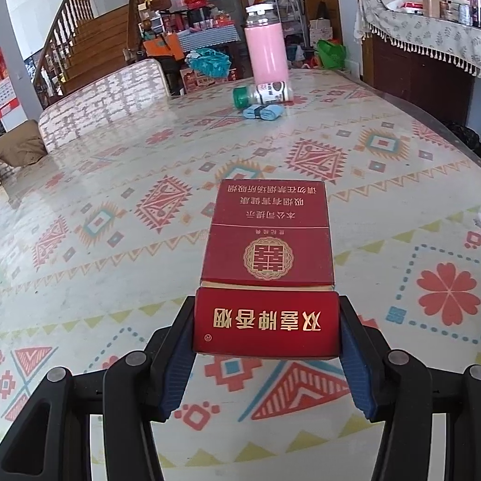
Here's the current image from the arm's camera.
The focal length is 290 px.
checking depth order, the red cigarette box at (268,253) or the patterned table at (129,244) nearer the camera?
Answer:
The red cigarette box, I think.
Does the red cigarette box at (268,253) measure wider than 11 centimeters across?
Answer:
no
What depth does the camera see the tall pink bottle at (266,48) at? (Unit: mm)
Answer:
Maybe 446 millimeters.
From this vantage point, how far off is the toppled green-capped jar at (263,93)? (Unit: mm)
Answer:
The toppled green-capped jar at (263,93) sits about 452 millimeters away.
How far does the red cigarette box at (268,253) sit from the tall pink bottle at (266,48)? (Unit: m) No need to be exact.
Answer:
About 0.47 meters, straight-line.
